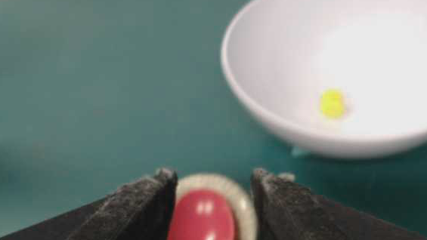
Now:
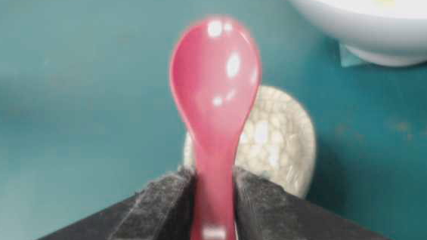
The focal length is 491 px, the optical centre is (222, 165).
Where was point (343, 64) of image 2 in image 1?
[294, 153]
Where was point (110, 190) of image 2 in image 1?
out of view
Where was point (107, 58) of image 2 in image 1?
[85, 129]
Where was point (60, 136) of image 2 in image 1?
[34, 202]
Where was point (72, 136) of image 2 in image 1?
[46, 203]
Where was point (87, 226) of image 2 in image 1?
on the gripper
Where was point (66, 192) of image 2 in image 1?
out of view
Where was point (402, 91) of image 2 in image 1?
[343, 183]
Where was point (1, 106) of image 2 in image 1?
out of view
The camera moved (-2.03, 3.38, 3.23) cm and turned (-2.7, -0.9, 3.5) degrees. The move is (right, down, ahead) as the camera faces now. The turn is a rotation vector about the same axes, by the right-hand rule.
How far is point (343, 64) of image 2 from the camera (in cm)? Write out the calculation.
Same point in image 1: (294, 153)
Lens distortion: small
With the camera's turn undone = (294, 153) rotated by (2.7, 0.9, -3.5) degrees = (301, 125)
Disparity in y = 125 - 64 = 61 px
Pixels from centre = 125 - 165 = -40 px
Depth = (focal length * move down - pixels from centre * move ahead) / disparity = (491 * 3.38 - (-40) * 3.23) / 61 = (1659.58 - (-129.2)) / 61 = 1788.78 / 61 = 29.3 cm
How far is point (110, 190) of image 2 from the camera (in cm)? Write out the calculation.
Same point in image 1: out of view, so can't triangulate
Depth ~ 26.5 cm
